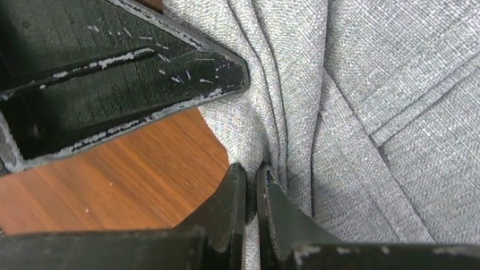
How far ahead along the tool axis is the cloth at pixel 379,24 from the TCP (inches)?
0.6
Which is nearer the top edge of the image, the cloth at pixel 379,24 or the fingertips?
the cloth at pixel 379,24
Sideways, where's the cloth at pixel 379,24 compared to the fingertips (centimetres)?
right 4.0
